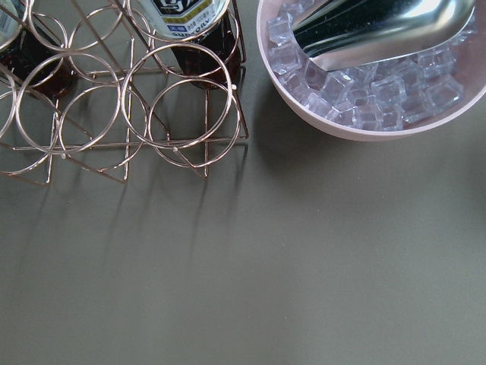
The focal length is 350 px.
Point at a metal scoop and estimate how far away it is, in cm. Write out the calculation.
Position in the image: (342, 33)
Endpoints: (295, 35), (454, 35)
Apparent span = 454 - 295 = 159 px
Real span: about 12.7 cm
Depth = focal length * real span / apparent span = 350 * 12.7 / 159 = 28.0 cm
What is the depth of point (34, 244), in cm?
38.1
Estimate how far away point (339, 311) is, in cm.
33.9
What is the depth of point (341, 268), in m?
0.346
